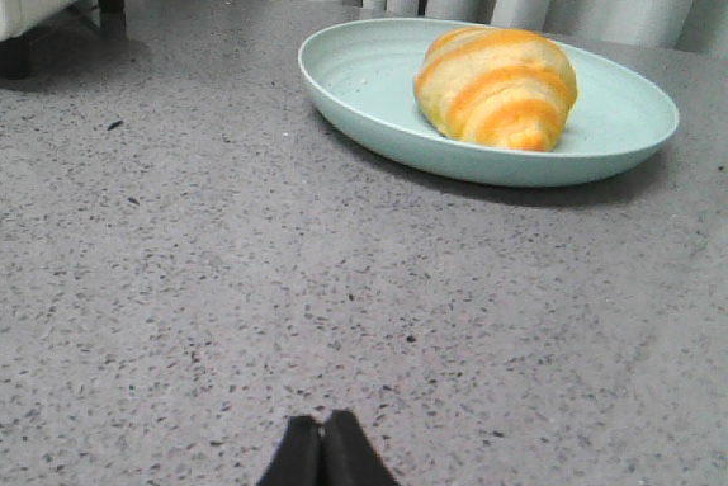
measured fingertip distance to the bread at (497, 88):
23.3 centimeters
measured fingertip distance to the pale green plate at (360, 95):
28.7 centimeters
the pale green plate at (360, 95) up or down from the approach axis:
up
